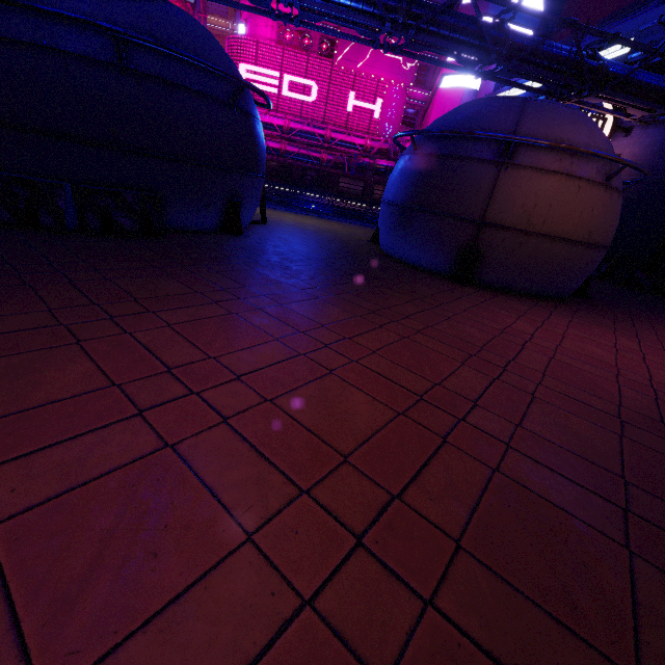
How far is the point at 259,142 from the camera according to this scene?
992cm

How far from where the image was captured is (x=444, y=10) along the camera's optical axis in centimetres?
1508

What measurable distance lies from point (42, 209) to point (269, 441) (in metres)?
7.18

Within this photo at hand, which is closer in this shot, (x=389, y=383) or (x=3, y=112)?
(x=389, y=383)

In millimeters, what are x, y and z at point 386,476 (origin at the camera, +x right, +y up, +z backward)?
(388, -1044, -2412)

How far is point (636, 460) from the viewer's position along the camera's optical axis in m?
3.19

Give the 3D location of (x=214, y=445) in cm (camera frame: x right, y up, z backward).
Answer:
(-84, -80, -237)

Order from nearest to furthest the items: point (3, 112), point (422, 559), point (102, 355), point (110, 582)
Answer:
point (110, 582) < point (422, 559) < point (102, 355) < point (3, 112)

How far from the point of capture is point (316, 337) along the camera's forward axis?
4.36m

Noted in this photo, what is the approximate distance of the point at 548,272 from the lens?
9352 millimetres

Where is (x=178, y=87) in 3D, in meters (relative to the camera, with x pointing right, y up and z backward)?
(-3.48, 5.51, -7.49)

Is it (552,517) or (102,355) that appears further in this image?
(102,355)

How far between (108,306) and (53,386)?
1702 mm

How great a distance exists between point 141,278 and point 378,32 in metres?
16.9

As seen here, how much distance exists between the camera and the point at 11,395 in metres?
2.44

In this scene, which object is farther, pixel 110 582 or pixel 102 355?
pixel 102 355

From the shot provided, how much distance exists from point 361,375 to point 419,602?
218cm

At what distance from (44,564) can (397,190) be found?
11.4 metres

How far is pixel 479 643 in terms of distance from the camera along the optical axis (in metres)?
1.58

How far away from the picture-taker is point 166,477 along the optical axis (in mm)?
2064

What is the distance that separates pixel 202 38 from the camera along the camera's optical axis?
26.9 feet

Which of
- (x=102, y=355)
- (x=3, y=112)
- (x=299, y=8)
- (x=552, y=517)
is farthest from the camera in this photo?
(x=299, y=8)

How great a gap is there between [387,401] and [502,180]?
8.08m
